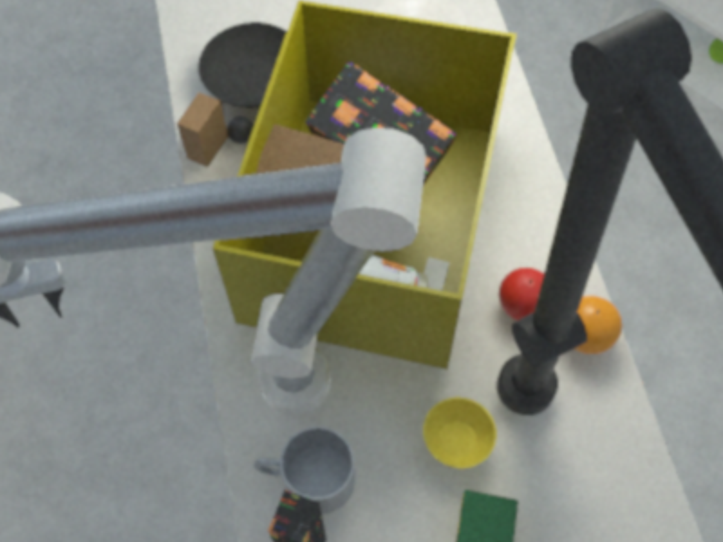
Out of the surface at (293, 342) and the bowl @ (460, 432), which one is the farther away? the bowl @ (460, 432)
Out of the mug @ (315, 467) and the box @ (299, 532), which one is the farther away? the mug
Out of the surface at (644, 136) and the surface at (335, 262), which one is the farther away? the surface at (335, 262)
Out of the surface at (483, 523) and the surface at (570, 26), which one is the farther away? the surface at (570, 26)
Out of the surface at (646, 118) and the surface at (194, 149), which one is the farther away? the surface at (194, 149)
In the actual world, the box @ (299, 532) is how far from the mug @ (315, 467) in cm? 22.9 centimeters
